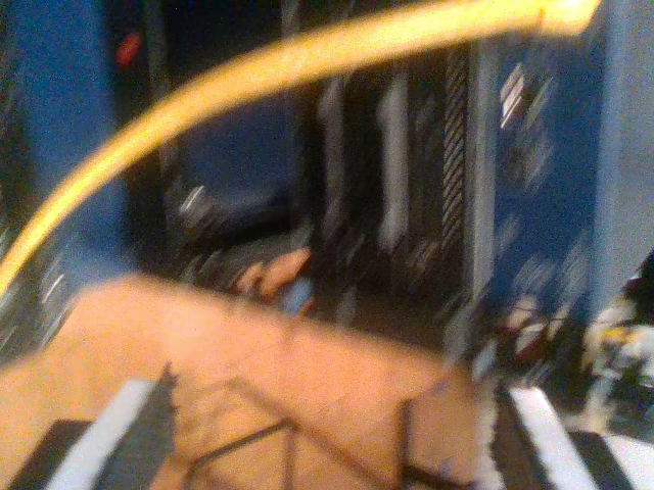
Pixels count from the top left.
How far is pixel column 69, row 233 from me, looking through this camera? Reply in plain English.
The camera depth at pixel column 69, row 233 is 28.7 centimetres.
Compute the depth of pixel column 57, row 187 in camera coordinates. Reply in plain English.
Pixel column 57, row 187 appears at a camera distance of 27.8 centimetres.
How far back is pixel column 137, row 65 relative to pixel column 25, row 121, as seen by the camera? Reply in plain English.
Along the depth axis, pixel column 137, row 65 lies beyond pixel column 25, row 121 by 4.0 centimetres.
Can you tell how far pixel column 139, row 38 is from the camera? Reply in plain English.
Relative to the camera, pixel column 139, row 38 sits at a depth of 29.9 centimetres.
